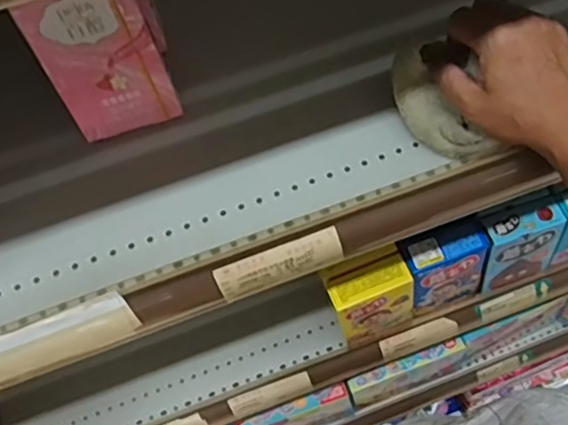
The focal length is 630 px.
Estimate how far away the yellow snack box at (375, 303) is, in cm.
70.7
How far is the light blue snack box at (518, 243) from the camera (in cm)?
72.2
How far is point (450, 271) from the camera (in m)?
0.70
